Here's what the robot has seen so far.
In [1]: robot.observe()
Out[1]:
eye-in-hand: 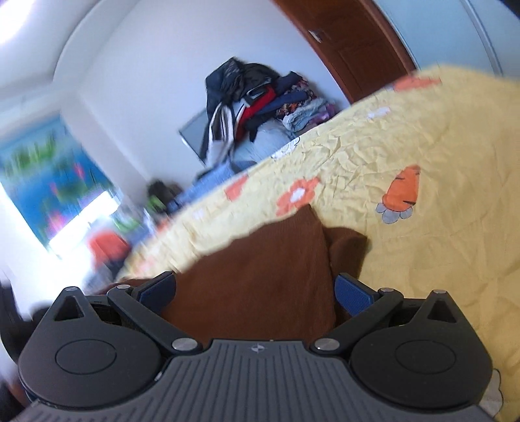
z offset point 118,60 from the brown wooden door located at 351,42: 43 centimetres.
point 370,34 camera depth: 166 centimetres.
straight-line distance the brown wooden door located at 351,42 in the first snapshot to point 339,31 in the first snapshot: 16 centimetres.
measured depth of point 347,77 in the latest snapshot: 197 centimetres.
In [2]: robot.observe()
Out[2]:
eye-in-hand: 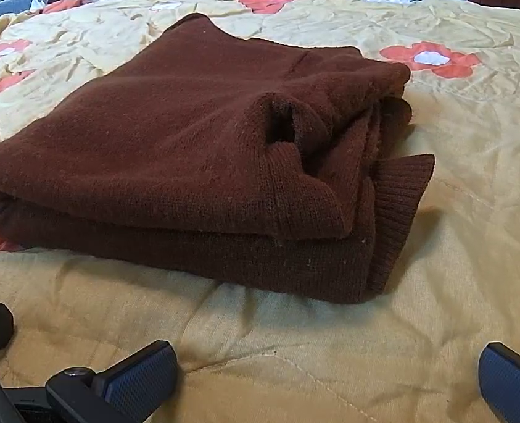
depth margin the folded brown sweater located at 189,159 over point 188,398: 5 centimetres.
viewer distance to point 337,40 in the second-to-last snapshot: 178 centimetres.
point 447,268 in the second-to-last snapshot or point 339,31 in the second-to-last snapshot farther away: Point 339,31 in the second-to-last snapshot.
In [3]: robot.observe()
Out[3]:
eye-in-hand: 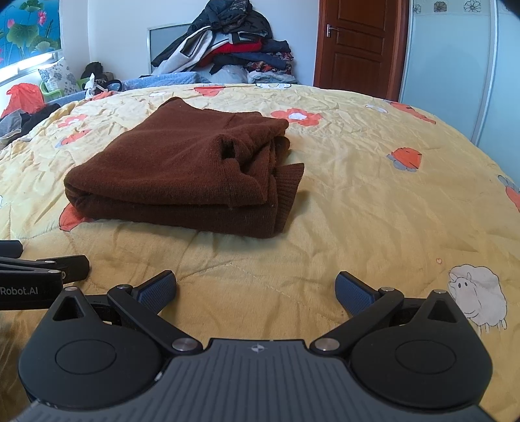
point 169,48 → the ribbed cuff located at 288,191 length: 234 centimetres.
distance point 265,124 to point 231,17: 197 centimetres.
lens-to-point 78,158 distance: 29 centimetres.
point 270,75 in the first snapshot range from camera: 189 centimetres.
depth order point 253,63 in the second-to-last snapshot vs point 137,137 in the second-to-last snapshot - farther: Point 253,63 in the second-to-last snapshot.
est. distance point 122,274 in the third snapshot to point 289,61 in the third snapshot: 229 centimetres.
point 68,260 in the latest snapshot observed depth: 13 centimetres.
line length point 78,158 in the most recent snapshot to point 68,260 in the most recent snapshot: 25 centimetres.
